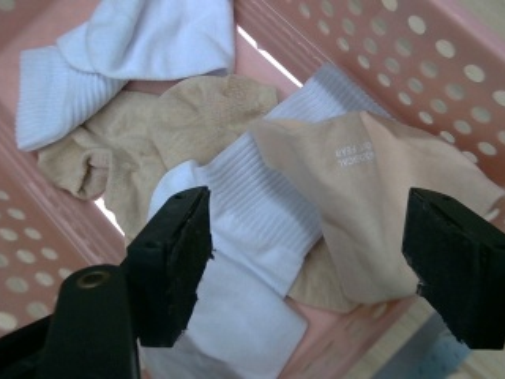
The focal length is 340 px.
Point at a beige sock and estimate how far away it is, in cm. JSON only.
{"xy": [352, 160], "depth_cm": 13.8}
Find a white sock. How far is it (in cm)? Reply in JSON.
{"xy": [150, 40], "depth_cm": 19.8}
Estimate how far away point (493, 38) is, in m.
0.122
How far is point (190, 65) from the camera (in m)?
0.200
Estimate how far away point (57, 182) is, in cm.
19.9
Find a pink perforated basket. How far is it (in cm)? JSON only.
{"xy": [450, 81], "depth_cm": 14.8}
